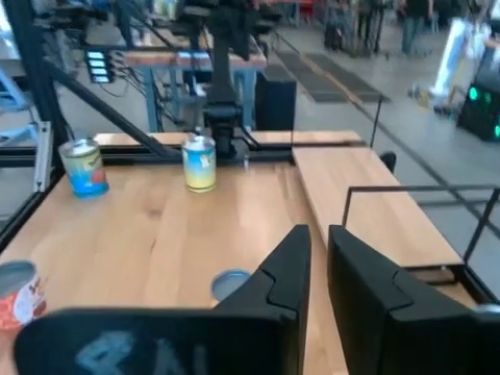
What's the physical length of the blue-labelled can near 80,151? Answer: 110 millimetres, roughly.
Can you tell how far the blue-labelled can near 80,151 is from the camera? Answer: Approximately 626 millimetres.
